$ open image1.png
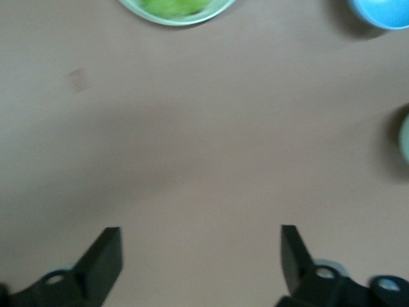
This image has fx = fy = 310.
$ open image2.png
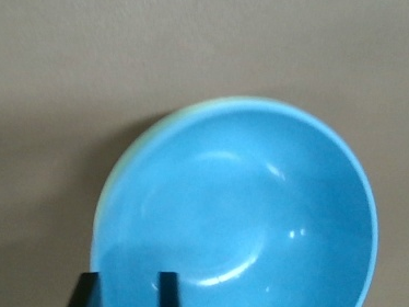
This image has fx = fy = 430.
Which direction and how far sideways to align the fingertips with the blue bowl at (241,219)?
right 5.7 centimeters

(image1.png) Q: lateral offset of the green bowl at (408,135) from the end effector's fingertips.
right 29.5 centimeters

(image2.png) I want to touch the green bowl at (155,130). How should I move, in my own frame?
right 1.0 centimeters, up 6.2 centimeters, forward 3.4 centimeters

